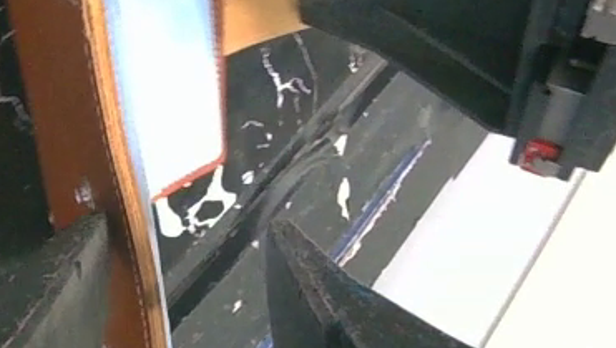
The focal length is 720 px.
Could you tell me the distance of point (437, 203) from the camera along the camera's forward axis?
0.502 metres

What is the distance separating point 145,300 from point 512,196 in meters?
0.554

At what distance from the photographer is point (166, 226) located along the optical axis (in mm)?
270

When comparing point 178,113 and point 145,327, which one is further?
point 178,113

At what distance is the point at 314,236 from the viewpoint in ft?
1.243

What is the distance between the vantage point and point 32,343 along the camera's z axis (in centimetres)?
7.8

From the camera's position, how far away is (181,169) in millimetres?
248

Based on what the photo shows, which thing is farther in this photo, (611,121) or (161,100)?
(161,100)

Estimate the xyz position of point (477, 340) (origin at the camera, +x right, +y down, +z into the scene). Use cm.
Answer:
(15.3, 15.4, 70.5)

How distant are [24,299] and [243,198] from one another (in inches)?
8.57

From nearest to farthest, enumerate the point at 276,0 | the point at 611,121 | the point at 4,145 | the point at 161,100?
the point at 611,121
the point at 4,145
the point at 161,100
the point at 276,0

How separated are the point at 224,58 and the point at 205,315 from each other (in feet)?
0.414

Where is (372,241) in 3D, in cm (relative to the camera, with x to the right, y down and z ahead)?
(3.6, 3.9, 43.1)

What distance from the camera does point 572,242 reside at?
811 mm

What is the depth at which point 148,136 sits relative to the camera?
8.94 inches

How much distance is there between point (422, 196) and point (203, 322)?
0.674ft

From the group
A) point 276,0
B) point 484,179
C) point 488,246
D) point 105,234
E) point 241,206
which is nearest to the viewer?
point 105,234

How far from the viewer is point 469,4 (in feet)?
0.662

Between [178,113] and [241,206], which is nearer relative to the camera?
[178,113]

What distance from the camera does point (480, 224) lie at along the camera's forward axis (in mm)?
600

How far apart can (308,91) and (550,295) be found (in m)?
0.521

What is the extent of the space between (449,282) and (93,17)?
1.597ft

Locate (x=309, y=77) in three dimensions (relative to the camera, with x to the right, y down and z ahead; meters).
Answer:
(0.000, -0.043, 0.323)
